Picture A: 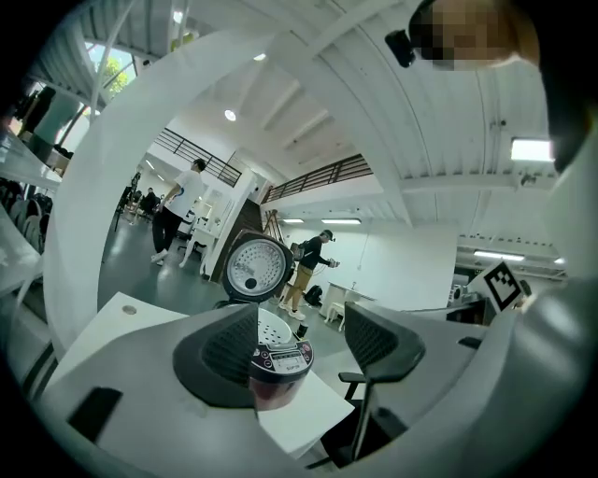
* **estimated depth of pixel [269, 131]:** 5.16m
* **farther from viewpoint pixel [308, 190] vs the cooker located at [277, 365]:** pixel [308, 190]
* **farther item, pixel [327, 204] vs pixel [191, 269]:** pixel [327, 204]
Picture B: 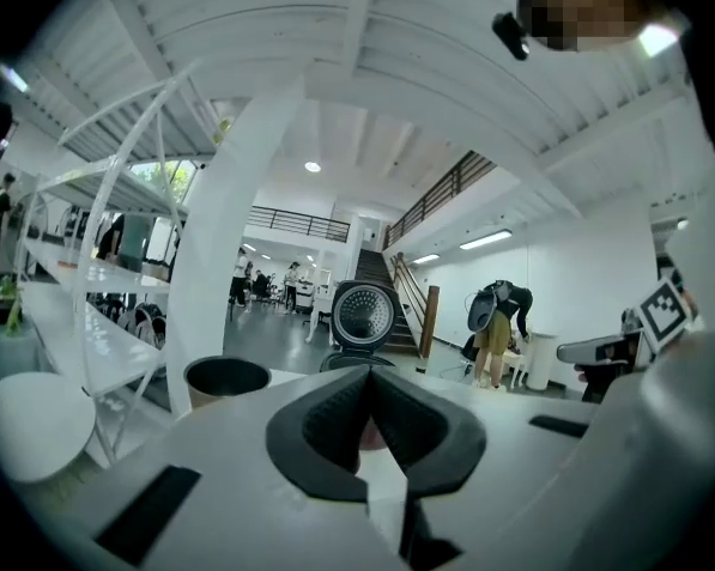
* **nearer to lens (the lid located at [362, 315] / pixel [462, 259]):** the lid located at [362, 315]
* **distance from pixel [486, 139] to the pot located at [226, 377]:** 2.29m
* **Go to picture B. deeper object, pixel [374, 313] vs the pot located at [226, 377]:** pixel [374, 313]
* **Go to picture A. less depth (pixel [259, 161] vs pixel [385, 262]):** pixel [385, 262]
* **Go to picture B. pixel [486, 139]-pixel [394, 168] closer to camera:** pixel [486, 139]
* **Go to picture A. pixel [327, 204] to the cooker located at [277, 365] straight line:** 3.40m
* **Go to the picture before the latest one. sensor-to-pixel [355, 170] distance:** 2.86m
